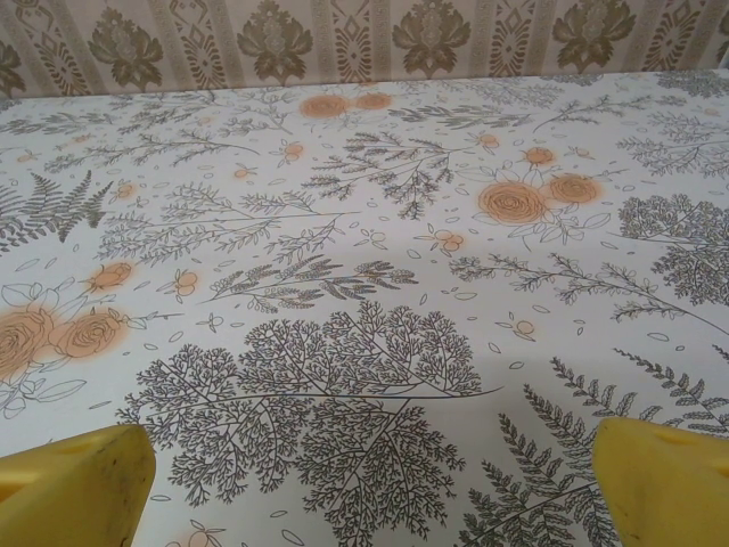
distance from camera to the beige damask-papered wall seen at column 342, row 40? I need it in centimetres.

Looking through the camera, the beige damask-papered wall seen at column 342, row 40 is about 40.2 cm away.

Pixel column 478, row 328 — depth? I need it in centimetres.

Seen from the camera, pixel column 478, row 328 lies at a depth of 20.9 cm.

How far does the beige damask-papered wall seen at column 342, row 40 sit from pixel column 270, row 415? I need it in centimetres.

A string stretched from pixel column 270, row 415 to the beige damask-papered wall seen at column 342, row 40 would measure 34.8 cm.

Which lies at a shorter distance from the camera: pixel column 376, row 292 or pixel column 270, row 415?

Of pixel column 376, row 292 and pixel column 270, row 415, nearest the camera position is pixel column 270, row 415.

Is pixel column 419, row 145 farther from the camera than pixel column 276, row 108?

No

